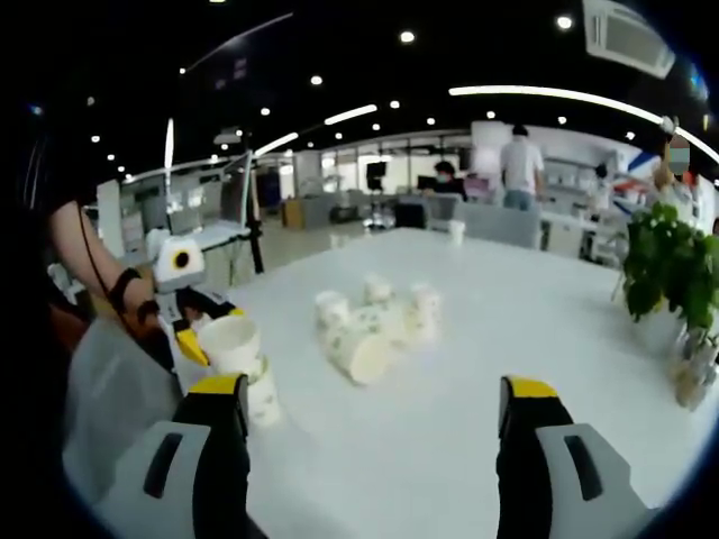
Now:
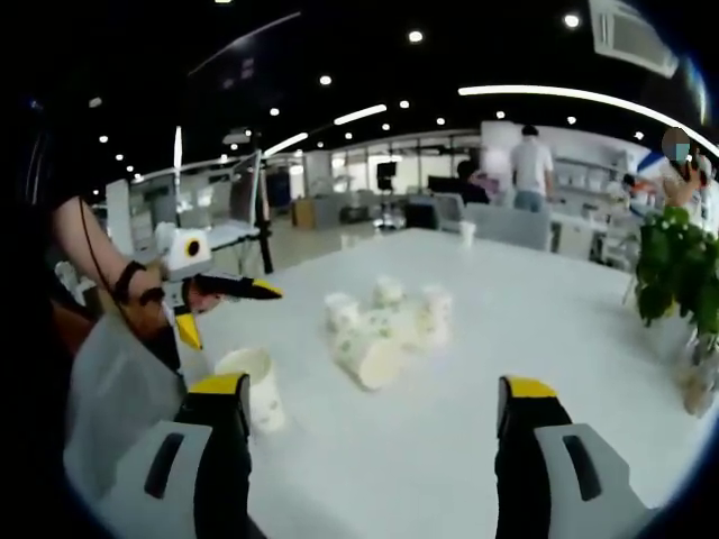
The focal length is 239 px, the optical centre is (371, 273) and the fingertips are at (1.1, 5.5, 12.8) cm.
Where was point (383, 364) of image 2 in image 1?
[373, 360]
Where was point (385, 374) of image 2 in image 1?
[376, 370]
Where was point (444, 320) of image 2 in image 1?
[432, 317]
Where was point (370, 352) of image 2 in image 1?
[360, 348]
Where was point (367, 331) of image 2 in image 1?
[357, 328]
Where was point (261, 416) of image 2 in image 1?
[256, 410]
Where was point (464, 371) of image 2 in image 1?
[454, 367]
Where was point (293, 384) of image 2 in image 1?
[287, 380]
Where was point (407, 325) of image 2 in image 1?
[396, 321]
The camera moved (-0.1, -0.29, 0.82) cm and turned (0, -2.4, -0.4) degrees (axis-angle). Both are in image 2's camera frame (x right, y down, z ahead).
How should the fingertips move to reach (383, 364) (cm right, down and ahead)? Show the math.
Match in image 1: (373, 360)
Lens distortion: small
Corrected for the turn = (373, 360) rotated by (0, 2.4, 0.4) degrees = (382, 360)
Parallax in y = 360 - 364 = -4 px, too small to triangulate
Depth ~ 29.9 cm
Right of the camera ~ 1.6 cm
Down from the camera ~ 12.0 cm
Offset = (right, down, depth) - fingertips = (1.6, 12.0, 29.9) - (1.1, 5.5, 12.8) = (0.5, 6.5, 17.1) cm
Between the fingers? no
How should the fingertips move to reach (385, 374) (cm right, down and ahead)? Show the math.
Match in image 1: (376, 370)
Lens distortion: small
Corrected for the turn = (376, 370) rotated by (0, 2.4, 0.4) degrees = (385, 370)
Parallax in y = 370 - 374 = -4 px, too small to triangulate
Depth ~ 30.2 cm
Right of the camera ~ 1.9 cm
Down from the camera ~ 13.7 cm
Offset = (right, down, depth) - fingertips = (1.9, 13.7, 30.2) - (1.1, 5.5, 12.8) = (0.8, 8.2, 17.4) cm
Between the fingers? no
